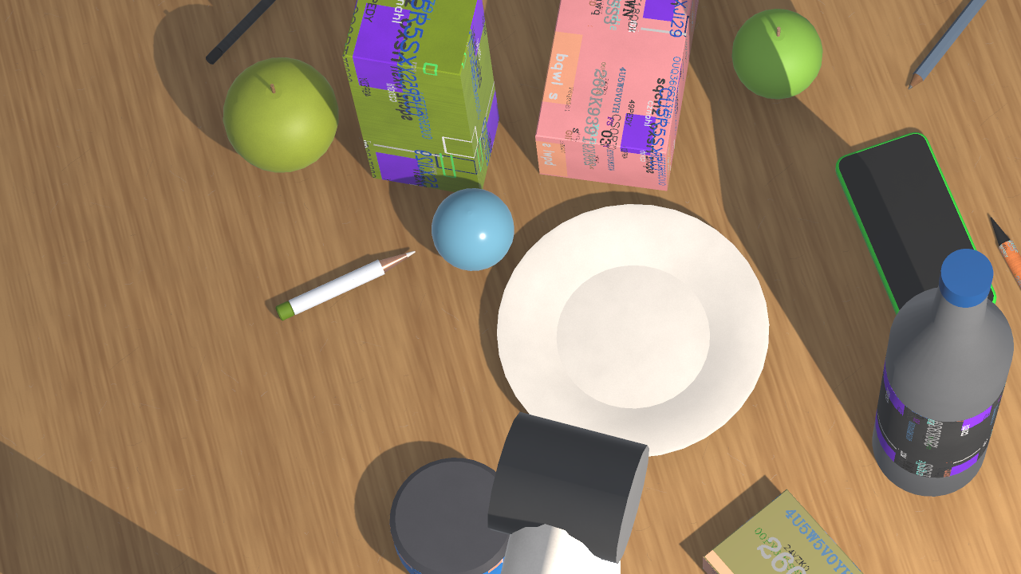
Find the depth of the bottle at <943, 380>. -> 1.77 metres
The bottle at <943, 380> to the ball at <472, 229>, how far? -> 0.37 metres
Find the depth of the marker at <338, 286>. -> 2.03 metres
